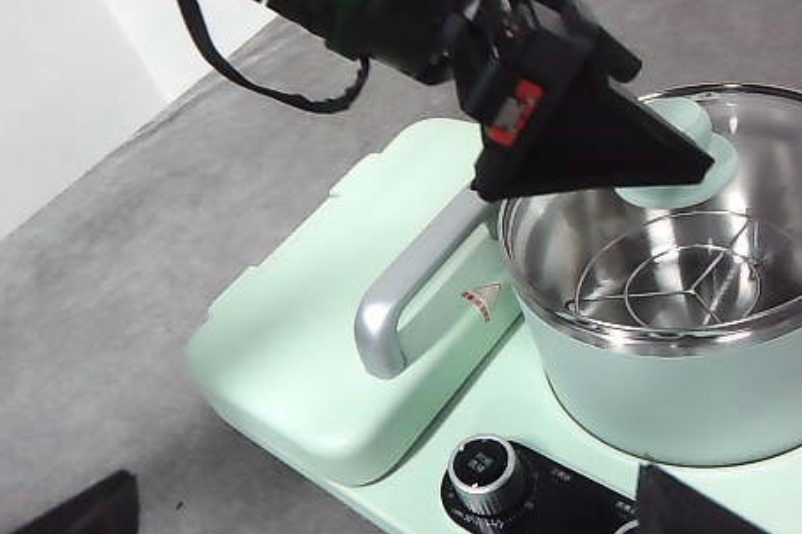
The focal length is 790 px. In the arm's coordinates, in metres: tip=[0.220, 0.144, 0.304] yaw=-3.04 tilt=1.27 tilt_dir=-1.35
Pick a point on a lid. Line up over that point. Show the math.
Lid: at (753, 261)
Going straight down, the gripper lands: below the image
Error right in the image ~ 0.114 m
Error up in the image ~ 0.223 m
Image right, in the arm's axes = (cos(yaw), sin(yaw)) = (cos(-3.04), sin(-3.04)) = (-0.995, -0.101)
Image up, in the arm's axes = (-sin(yaw), cos(yaw)) = (0.101, -0.995)
Move = error right * image right + error up * image up = 0.114 * (-0.995, -0.101) + 0.223 * (0.101, -0.995) = (-0.091, -0.233) m
New position = tip + move = (0.220, 0.144) + (-0.091, -0.233) = (0.129, -0.089) m
Distance to move = sqrt((-0.091)**2 + (-0.233)**2) = 0.250 m
Lined up before moving (within 0.02 m)? 0.250 >= 0.02, so no
